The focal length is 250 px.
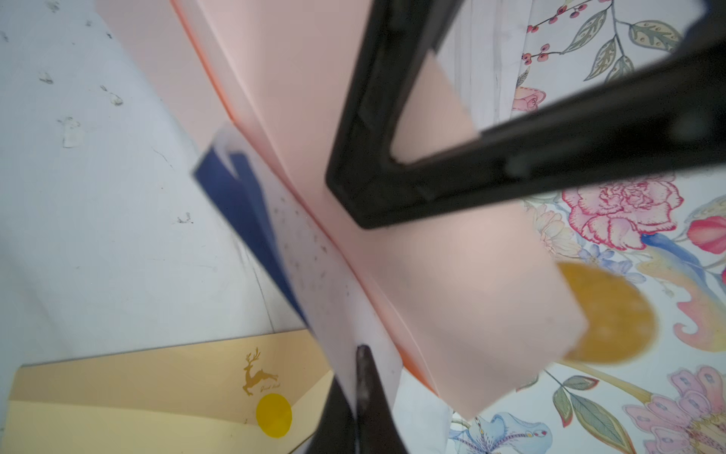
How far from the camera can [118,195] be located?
0.138 meters

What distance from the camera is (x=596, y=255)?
0.397 metres

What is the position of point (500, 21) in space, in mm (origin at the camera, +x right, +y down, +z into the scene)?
(232, -290, 401)

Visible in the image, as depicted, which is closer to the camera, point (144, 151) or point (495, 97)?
point (144, 151)

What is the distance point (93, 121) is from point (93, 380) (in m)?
0.129

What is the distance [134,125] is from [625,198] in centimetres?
58.4

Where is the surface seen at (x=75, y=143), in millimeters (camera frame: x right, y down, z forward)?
(-138, -34, 125)

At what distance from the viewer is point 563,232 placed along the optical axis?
1.409 ft

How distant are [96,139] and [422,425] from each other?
499mm

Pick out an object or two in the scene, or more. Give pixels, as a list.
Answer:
- round golden sticker (613, 314)
- letter paper (314, 251)

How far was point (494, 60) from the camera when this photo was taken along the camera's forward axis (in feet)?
1.322

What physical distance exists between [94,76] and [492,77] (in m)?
0.470

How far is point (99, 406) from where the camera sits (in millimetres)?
139

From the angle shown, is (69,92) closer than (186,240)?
Yes

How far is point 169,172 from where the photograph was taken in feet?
0.495

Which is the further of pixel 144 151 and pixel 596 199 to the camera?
pixel 596 199

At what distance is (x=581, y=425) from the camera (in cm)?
38.1

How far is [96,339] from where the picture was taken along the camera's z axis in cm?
13.9
